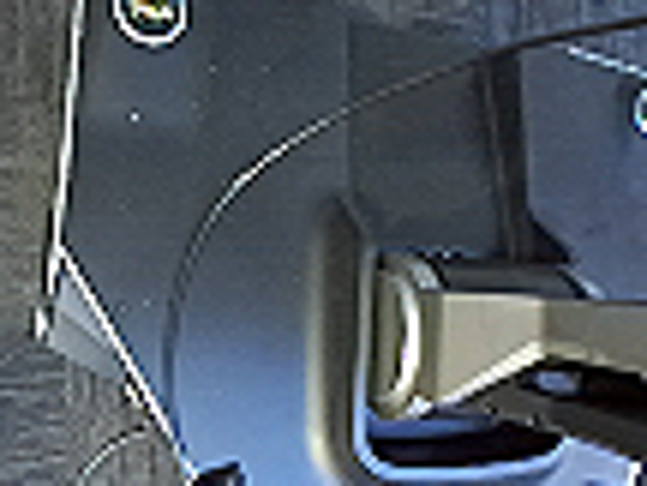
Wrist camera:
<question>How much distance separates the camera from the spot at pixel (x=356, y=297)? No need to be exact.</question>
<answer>42cm.</answer>
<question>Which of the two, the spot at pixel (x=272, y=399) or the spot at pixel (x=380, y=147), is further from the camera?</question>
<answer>The spot at pixel (x=380, y=147).</answer>
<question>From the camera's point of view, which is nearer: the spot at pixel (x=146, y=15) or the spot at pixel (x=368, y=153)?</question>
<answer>The spot at pixel (x=146, y=15).</answer>
